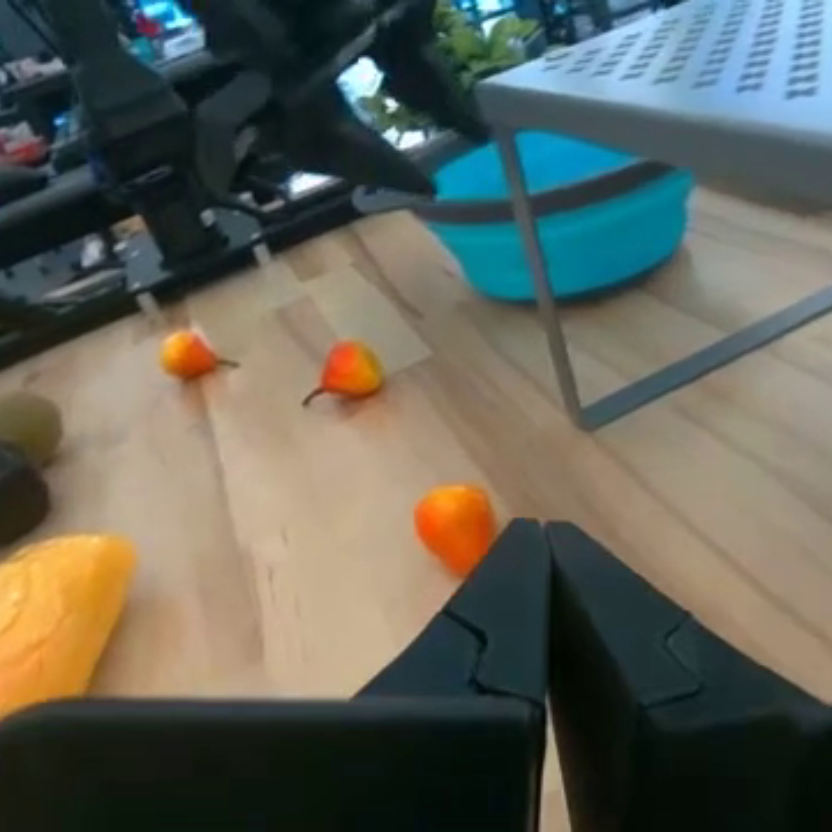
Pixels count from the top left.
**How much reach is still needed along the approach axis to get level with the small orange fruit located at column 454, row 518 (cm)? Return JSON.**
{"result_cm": 15.2}

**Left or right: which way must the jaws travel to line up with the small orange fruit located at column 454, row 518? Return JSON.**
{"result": "left"}

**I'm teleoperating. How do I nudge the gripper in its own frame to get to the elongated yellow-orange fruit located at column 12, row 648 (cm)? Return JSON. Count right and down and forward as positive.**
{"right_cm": -17.3, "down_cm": 10.8, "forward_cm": 11.7}

